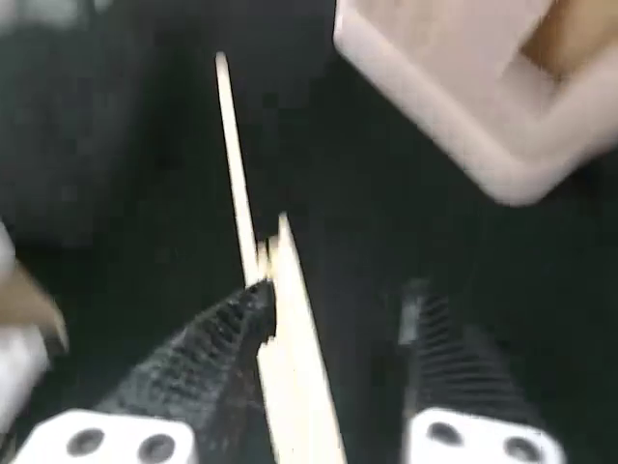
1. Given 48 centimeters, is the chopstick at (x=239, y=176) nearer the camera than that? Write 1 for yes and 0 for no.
1
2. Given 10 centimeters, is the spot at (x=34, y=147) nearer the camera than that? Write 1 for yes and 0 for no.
0
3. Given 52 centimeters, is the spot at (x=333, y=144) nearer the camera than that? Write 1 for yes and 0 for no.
1
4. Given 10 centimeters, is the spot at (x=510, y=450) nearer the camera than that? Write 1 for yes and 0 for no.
1
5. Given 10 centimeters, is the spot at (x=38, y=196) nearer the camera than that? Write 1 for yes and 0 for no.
0
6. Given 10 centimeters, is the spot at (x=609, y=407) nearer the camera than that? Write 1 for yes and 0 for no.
0
